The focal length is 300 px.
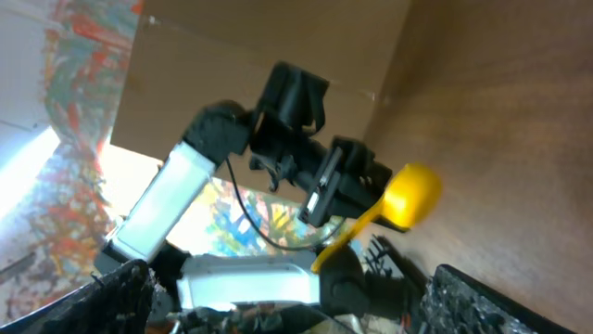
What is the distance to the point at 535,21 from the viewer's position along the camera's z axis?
1.297 feet

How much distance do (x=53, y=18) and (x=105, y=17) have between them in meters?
0.251

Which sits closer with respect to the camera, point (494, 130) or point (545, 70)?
point (545, 70)

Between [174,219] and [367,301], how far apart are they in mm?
282

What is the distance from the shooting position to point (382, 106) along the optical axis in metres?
0.892

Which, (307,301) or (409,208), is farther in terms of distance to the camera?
(307,301)

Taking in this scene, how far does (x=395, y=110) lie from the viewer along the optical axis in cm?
78.2

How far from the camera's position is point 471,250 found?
390mm

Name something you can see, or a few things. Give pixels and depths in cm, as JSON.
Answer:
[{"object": "scoop", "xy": [413, 194], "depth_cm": 26.7}]

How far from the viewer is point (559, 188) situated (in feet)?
0.985

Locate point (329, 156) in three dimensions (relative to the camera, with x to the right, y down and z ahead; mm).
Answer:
(37, -11, 313)

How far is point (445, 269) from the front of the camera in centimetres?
8.8

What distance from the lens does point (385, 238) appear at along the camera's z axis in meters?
0.630

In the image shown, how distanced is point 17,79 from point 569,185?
7.148 feet

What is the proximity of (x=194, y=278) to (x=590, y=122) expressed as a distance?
484 mm

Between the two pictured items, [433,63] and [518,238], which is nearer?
[518,238]

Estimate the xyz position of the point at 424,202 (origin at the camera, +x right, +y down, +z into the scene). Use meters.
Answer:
(0.118, 0.033, 0.271)

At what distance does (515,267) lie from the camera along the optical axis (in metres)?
0.322
